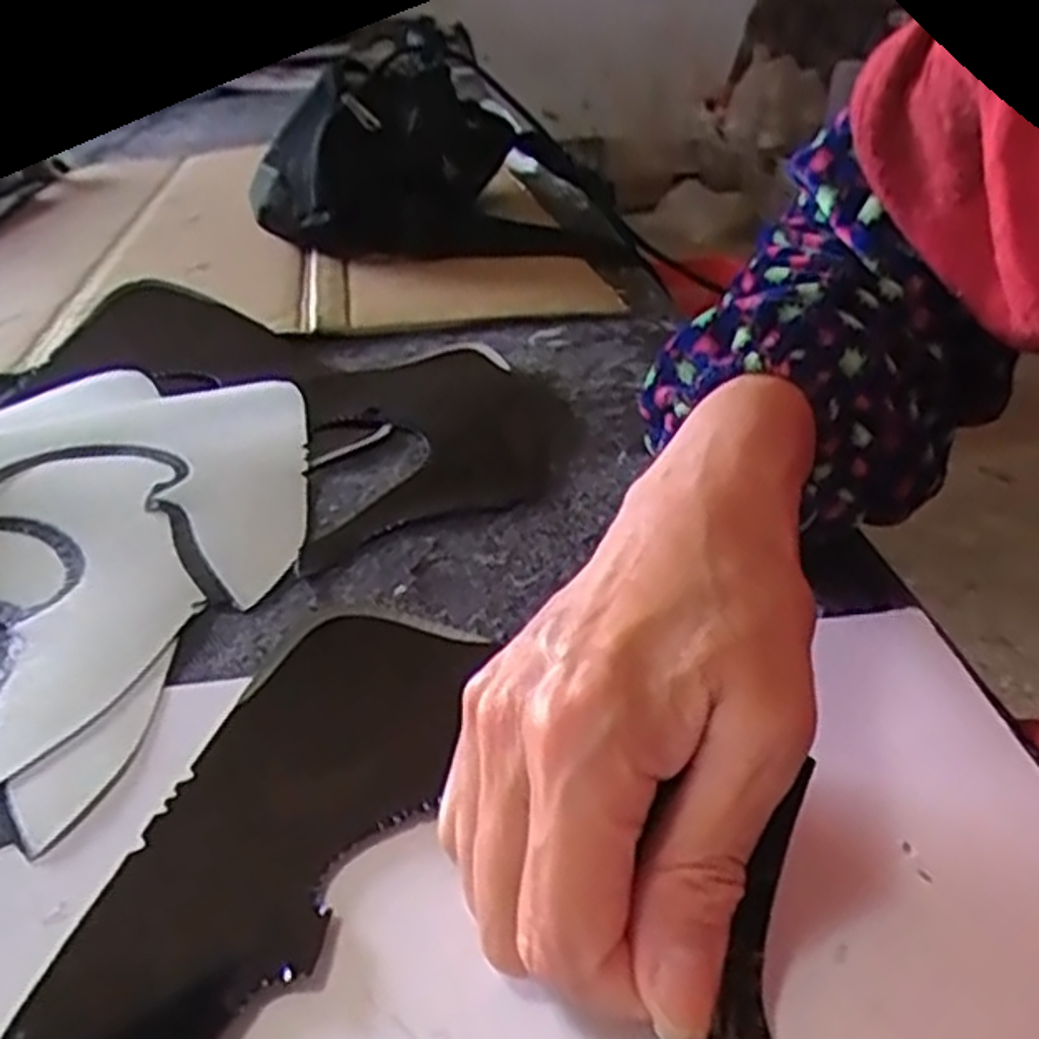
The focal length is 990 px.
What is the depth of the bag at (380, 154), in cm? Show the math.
Endpoints: (264, 154), (507, 154)
Actual size: about 17.8 cm
Apparent size = 507 - 264 = 243 px
Depth = focal length * actual size / apparent size = 990 * 17.8 / 243 = 72.5 cm
